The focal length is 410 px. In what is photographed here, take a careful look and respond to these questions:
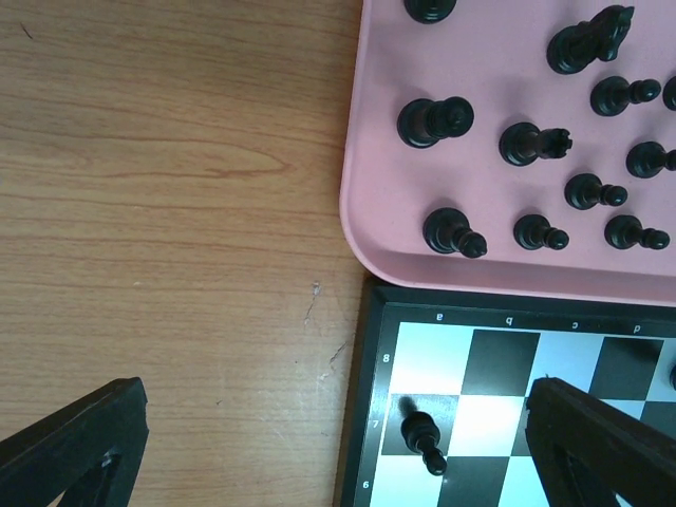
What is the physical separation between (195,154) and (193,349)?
0.082 metres

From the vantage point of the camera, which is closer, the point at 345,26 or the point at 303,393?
the point at 345,26

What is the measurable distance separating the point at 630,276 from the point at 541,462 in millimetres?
141

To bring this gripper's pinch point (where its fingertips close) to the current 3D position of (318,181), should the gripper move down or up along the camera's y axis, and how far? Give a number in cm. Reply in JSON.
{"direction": "up", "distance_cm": 6.5}

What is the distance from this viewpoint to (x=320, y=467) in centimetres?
20.0

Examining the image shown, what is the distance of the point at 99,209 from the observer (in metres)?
0.159

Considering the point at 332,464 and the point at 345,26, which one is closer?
the point at 345,26

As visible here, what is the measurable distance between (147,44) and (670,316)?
247mm

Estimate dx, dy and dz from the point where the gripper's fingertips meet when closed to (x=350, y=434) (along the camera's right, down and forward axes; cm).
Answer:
(0.6, 4.4, 8.6)

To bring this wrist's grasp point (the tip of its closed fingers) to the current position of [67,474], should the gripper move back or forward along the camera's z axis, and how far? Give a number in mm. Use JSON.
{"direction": "back", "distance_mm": 27}

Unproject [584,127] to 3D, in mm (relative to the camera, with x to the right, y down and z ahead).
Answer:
(105, -54, 171)

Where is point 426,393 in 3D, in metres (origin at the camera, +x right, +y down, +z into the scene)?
(0.040, 0.060, 0.178)

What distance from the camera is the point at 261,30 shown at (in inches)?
5.99

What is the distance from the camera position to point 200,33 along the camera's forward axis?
150 millimetres

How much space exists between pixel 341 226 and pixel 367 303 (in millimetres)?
34

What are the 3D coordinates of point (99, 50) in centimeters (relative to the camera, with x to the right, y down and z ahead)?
(-8.4, -7.4, 14.7)

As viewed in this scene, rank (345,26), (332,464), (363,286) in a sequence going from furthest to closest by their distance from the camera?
(332,464)
(363,286)
(345,26)

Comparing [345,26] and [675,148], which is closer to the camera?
[345,26]

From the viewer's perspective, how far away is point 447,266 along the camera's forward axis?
0.174 m

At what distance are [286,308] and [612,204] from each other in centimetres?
13.7

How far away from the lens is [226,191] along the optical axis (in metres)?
0.164

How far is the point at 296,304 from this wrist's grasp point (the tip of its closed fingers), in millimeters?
86

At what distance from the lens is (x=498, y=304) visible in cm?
17.3

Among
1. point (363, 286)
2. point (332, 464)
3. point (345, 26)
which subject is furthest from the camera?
point (332, 464)

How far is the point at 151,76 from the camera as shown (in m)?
0.151

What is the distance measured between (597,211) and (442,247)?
0.076 m

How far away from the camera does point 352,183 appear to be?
163 mm
